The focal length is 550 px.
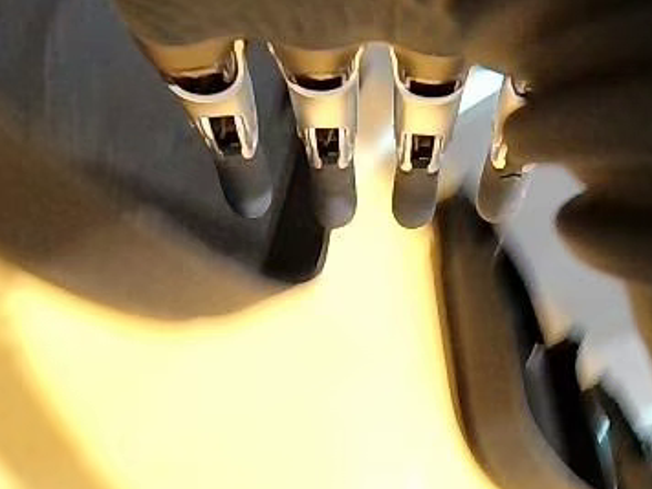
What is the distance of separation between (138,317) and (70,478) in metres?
0.054

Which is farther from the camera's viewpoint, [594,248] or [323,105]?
[323,105]

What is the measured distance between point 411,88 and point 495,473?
0.286 m

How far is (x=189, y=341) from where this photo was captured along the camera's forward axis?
200 mm

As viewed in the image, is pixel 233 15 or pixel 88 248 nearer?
pixel 233 15

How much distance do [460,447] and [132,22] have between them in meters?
0.308

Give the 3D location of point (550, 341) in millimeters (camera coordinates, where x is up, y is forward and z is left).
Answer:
(-86, 475, -202)

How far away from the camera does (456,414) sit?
34.3cm

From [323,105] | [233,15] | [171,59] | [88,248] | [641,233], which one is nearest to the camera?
[641,233]

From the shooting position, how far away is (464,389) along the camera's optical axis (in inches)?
13.50

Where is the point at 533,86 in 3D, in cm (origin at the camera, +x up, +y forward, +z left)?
(1.8, 6.2, -2.3)

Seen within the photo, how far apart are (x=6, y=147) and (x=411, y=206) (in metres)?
0.108

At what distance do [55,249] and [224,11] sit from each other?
0.108m

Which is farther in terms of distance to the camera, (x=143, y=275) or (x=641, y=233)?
(x=143, y=275)

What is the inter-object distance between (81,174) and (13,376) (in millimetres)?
55

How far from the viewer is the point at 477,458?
33.3 centimetres

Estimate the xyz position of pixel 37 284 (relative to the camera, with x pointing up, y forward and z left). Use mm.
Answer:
(-12, 166, 80)

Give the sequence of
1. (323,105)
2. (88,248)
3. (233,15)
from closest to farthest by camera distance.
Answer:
(233,15), (323,105), (88,248)

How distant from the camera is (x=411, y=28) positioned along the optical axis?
0.076m

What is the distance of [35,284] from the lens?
166mm

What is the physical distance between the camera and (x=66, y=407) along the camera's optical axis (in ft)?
0.512

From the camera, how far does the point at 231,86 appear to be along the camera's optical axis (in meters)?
0.121

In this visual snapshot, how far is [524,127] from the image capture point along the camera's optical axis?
63mm
